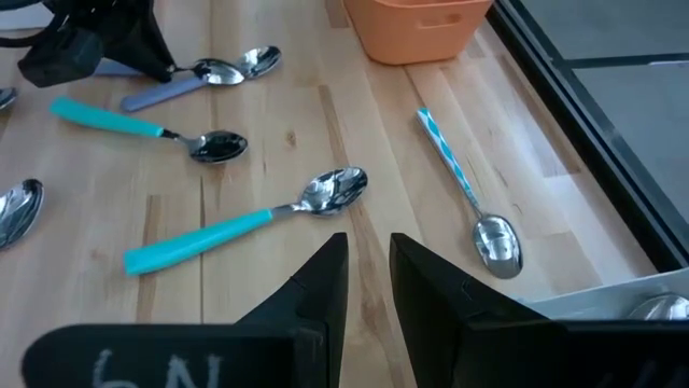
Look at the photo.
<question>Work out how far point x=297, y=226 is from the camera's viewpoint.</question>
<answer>0.287 metres</answer>
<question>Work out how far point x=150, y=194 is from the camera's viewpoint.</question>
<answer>0.294 metres</answer>
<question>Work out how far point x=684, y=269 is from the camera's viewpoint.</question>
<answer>0.226 metres</answer>
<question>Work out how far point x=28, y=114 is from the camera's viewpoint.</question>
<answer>0.331 metres</answer>
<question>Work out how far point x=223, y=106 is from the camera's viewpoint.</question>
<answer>0.350 metres</answer>
